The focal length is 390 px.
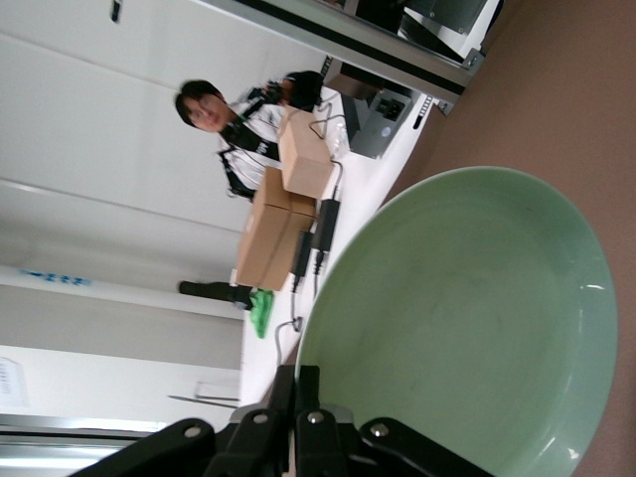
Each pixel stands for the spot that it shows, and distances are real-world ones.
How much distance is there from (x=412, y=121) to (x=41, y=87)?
2.183 m

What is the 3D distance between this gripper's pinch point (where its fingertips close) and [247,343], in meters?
1.212

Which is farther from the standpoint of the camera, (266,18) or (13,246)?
(13,246)

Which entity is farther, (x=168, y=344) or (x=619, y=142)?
(x=168, y=344)

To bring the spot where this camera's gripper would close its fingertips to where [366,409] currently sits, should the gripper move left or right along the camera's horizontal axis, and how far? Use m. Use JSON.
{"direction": "right", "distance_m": 0.029}

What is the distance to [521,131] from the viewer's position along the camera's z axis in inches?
13.56

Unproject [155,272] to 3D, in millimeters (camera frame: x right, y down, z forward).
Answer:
(-1206, 218, 2795)

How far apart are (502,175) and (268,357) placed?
956 millimetres

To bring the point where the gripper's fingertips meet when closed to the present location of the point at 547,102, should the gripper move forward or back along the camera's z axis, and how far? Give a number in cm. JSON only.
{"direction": "forward", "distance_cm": 15.9}

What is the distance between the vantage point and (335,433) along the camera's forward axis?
0.109 metres

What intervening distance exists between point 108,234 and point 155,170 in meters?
0.619

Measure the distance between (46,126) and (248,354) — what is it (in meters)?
1.800

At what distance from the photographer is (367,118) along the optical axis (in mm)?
585

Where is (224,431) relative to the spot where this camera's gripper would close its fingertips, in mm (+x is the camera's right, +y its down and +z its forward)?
(-20, -3, -45)

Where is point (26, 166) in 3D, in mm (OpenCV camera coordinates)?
(-1704, -442, 2206)

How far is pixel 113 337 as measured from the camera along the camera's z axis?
2571 mm

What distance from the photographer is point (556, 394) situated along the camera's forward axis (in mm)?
168

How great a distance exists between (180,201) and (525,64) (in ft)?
7.718

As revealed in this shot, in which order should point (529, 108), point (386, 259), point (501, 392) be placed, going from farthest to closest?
1. point (529, 108)
2. point (501, 392)
3. point (386, 259)

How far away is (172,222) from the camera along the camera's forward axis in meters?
2.540

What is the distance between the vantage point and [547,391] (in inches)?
6.67

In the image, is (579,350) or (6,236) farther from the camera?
(6,236)

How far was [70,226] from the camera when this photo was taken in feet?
8.144

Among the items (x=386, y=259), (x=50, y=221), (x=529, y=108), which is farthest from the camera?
(x=50, y=221)

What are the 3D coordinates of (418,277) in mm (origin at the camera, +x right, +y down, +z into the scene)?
(40, 14, 156)

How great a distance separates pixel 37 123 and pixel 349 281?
2547 mm

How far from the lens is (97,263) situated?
2.692 meters
